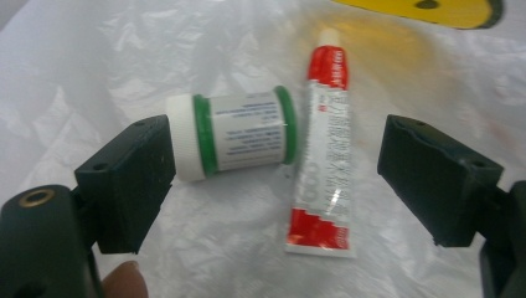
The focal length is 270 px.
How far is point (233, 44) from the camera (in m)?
0.174
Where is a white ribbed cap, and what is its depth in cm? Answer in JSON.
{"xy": [180, 103], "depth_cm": 12.0}
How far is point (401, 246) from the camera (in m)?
0.132
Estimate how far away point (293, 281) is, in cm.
12.1
